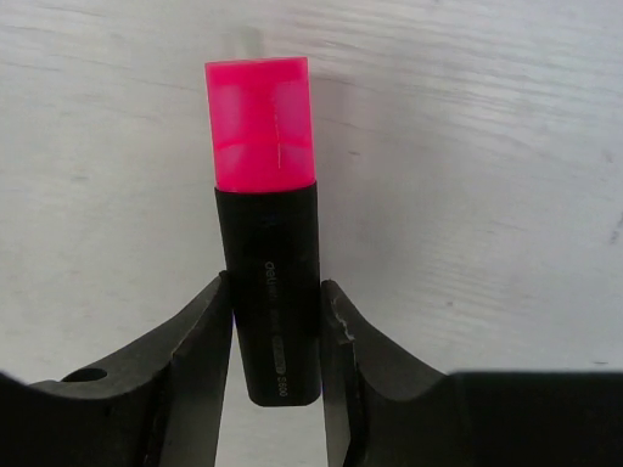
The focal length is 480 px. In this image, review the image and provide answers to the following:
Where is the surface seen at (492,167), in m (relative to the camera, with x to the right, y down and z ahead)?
(0.065, -0.024, 0.172)

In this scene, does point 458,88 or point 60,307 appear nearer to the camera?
point 458,88

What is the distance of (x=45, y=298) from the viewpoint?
214 mm

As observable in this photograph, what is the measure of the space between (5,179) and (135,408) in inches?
7.14

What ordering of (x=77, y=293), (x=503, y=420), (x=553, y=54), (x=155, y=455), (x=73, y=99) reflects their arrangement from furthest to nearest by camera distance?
(x=77, y=293), (x=73, y=99), (x=553, y=54), (x=155, y=455), (x=503, y=420)

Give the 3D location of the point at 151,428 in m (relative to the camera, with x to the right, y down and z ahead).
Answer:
(-0.024, 0.029, 0.070)

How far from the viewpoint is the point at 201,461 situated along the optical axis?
4.24 inches

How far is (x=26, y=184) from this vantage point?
0.200m

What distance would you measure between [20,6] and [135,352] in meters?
0.164

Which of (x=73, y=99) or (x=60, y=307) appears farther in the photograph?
(x=60, y=307)

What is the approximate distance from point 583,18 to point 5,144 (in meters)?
0.223

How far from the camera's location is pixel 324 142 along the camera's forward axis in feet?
0.585

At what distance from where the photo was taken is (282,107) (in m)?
0.116

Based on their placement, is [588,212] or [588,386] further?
[588,212]

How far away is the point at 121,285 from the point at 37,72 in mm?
93

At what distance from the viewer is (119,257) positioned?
0.203 metres

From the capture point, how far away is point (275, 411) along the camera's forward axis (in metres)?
0.213

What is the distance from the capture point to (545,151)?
0.168 m

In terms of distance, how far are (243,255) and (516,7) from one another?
121 millimetres

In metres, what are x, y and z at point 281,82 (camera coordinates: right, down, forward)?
(-0.007, -0.036, 0.114)

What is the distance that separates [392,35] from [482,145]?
1.95 inches

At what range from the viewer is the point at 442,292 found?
188 millimetres

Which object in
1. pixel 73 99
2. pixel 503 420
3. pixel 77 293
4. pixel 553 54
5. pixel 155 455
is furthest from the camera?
pixel 77 293
